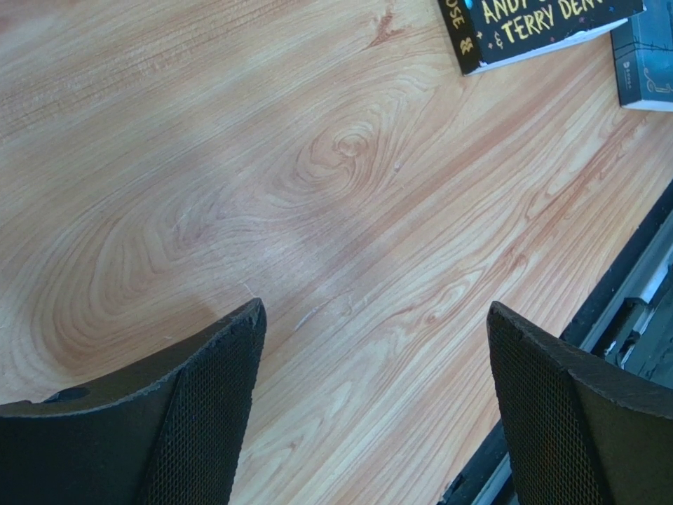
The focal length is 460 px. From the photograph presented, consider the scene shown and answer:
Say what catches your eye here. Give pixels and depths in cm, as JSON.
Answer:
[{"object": "dark Treehouse book", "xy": [538, 26], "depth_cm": 23.9}, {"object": "black rail", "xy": [660, 264], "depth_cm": 32.5}]

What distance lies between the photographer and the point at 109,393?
0.079 metres

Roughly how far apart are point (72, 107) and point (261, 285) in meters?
0.089

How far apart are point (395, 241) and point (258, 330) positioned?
0.314 feet

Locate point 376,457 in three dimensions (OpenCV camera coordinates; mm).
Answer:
(18, 94, 206)

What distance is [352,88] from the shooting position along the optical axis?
8.30 inches

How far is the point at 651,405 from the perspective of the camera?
0.214 ft

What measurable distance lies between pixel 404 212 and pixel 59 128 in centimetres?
14.1

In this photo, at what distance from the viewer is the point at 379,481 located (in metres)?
0.206

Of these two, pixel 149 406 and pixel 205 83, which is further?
pixel 205 83

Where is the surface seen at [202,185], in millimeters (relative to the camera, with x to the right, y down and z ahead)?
(-51, -25, 178)

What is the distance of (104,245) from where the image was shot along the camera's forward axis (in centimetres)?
16.3

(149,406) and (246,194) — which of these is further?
(246,194)

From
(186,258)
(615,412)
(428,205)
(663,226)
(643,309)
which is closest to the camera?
(615,412)

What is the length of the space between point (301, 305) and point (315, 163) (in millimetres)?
62

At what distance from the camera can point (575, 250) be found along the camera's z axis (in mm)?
281

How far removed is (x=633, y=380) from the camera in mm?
81

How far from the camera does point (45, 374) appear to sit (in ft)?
0.502
